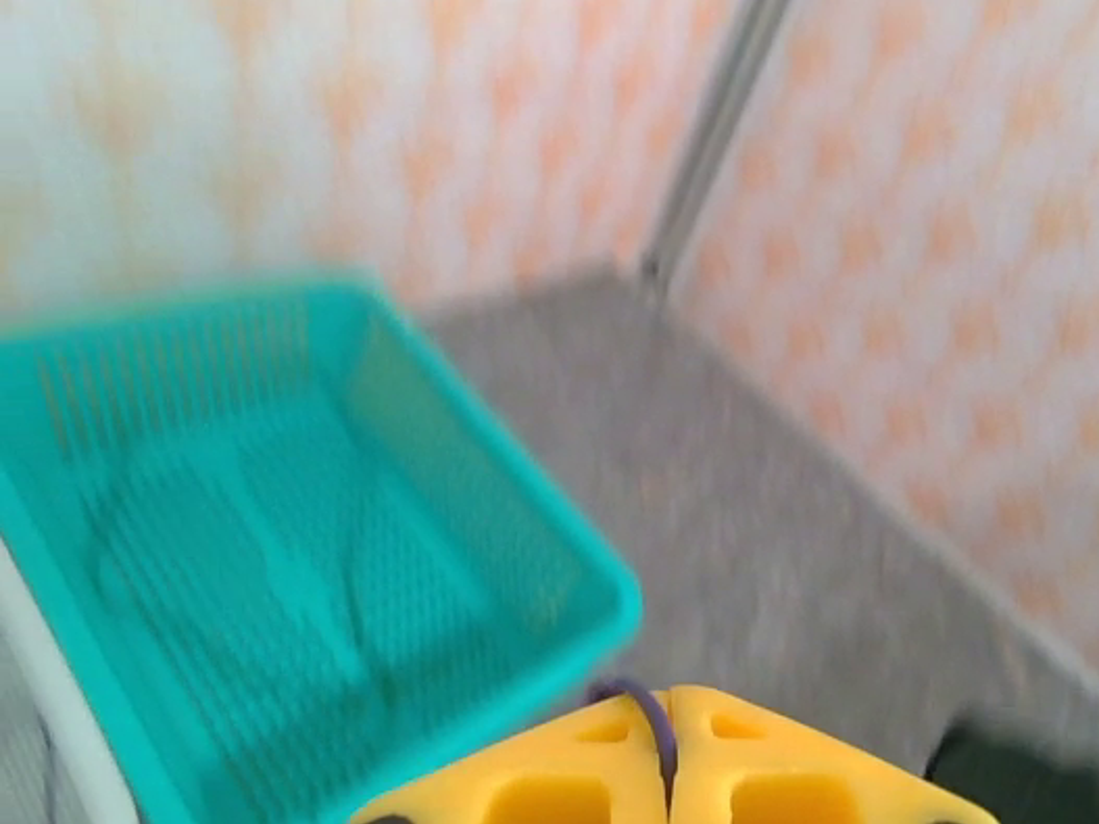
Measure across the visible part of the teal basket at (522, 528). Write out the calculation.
True size ≈ 26.5 cm
Edge pixels: (63, 651), (476, 400)
Size in pixels = sqrt((476 - 63)^2 + (651 - 400)^2) = 483 px
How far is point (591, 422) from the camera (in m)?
0.74
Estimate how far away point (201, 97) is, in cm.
48.9
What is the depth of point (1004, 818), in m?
0.29
